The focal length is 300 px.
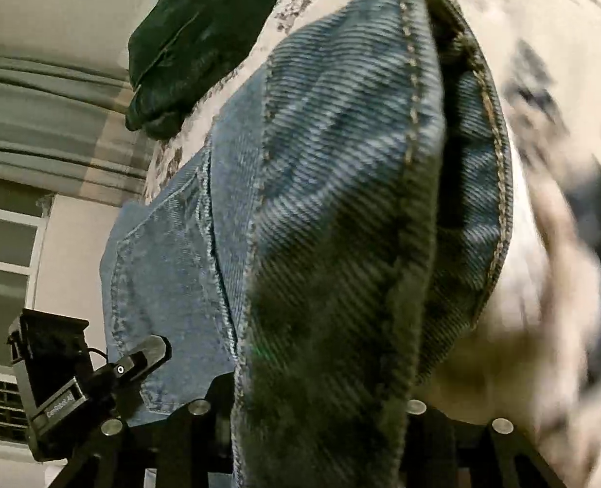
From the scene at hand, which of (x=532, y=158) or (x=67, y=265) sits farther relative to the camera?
(x=67, y=265)

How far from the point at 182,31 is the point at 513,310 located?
1.120m

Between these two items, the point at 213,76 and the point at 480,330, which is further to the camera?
the point at 213,76

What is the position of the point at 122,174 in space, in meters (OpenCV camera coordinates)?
(-0.933, -0.384, 1.346)

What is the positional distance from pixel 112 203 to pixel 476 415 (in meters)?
1.613

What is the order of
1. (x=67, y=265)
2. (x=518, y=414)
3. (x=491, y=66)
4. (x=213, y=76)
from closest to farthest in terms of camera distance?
(x=518, y=414) < (x=491, y=66) < (x=213, y=76) < (x=67, y=265)

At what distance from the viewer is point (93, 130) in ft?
4.168

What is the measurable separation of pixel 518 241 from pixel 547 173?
0.200 feet

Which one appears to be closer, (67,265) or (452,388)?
(452,388)

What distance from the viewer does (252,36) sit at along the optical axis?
0.712 m

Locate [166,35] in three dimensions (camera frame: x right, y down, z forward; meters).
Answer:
(-0.484, -0.772, 0.806)

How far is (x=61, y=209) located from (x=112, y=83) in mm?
837

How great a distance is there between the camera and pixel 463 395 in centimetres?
17.5

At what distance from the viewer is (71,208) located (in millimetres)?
1189

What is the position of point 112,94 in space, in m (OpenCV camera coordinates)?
(-1.119, -0.926, 1.365)

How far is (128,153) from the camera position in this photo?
1403mm

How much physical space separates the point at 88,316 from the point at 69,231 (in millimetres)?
437

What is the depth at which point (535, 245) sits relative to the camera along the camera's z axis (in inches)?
6.39

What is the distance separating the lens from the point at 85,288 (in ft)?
3.817

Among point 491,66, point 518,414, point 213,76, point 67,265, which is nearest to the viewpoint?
point 518,414

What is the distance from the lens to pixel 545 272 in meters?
0.154

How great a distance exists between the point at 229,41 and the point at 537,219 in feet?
2.857

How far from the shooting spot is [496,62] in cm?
20.0
